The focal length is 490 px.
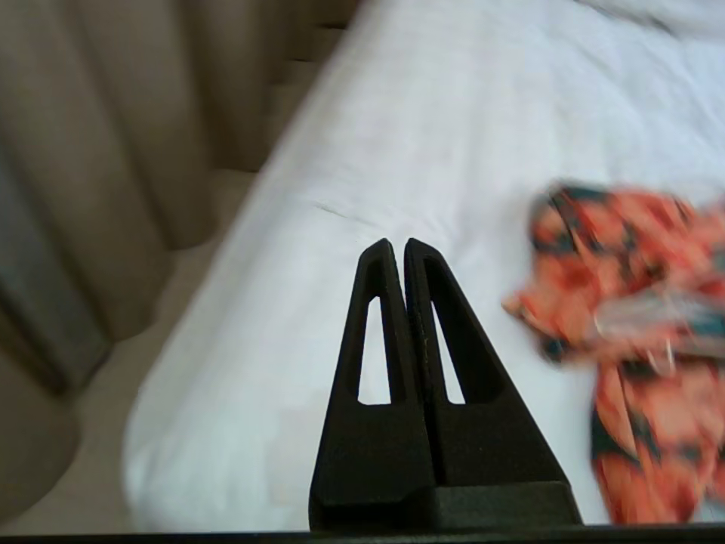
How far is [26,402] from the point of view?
82.5 cm

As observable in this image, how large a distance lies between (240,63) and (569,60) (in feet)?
2.420

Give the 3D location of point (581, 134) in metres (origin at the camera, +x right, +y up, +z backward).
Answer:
(0.280, 0.176, -0.633)

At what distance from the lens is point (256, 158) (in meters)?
1.316

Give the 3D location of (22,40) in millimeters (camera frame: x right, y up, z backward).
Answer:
(-471, 321, -675)

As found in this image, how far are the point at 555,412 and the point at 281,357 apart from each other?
0.750ft

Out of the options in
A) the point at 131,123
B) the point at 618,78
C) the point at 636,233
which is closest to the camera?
the point at 636,233

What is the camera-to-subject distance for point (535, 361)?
0.424 metres

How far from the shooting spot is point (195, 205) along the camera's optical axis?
1152mm

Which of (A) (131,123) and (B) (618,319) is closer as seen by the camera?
(B) (618,319)

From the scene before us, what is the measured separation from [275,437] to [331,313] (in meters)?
0.117

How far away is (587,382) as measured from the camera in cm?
41.5

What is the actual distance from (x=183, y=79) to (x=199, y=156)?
0.554ft

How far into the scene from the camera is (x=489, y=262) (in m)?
0.490

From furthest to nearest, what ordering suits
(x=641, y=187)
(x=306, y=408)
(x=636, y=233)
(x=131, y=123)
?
(x=131, y=123), (x=641, y=187), (x=636, y=233), (x=306, y=408)

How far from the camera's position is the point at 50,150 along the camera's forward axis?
743 mm

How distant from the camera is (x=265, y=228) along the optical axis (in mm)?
511

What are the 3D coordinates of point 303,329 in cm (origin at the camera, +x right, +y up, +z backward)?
(-5.2, -5.0, -42.8)

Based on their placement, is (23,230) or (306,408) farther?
(23,230)

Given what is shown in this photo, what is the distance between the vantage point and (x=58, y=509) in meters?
0.877

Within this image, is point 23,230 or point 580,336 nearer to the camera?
point 580,336

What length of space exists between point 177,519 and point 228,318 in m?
0.163

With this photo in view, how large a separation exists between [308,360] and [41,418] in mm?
723
